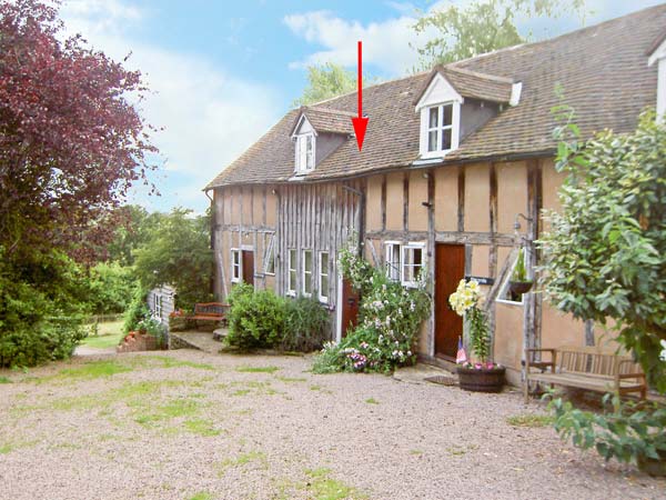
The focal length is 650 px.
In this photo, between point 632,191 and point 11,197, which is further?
point 11,197

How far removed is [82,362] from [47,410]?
5.31 meters

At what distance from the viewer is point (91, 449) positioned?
287 inches

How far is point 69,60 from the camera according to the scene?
12.6m

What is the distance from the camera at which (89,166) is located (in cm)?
1304

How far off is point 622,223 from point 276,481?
12.6ft

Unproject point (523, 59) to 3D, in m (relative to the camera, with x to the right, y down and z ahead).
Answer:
(4.07, -4.07, 13.83)

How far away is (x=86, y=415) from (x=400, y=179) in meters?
7.45

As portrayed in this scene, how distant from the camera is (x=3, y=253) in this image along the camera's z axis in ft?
44.8

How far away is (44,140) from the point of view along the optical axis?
11891 millimetres

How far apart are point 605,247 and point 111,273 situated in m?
30.5

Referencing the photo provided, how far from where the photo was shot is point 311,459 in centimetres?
677

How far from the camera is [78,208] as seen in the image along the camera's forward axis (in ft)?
44.8

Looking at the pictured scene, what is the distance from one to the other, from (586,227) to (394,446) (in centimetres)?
323

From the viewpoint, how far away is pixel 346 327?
15.2 m

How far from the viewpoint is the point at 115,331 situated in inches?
1232

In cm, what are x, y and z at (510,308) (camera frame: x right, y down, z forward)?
(291, 96, 1063)

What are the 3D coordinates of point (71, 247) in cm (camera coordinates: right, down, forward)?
(-567, -6, 1403)

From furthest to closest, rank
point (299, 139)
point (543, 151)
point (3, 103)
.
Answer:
point (299, 139) → point (3, 103) → point (543, 151)

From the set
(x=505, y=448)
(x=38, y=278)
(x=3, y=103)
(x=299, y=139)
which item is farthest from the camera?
(x=299, y=139)

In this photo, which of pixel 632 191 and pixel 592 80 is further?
pixel 592 80

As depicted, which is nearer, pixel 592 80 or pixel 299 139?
pixel 592 80

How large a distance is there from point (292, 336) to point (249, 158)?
7808mm
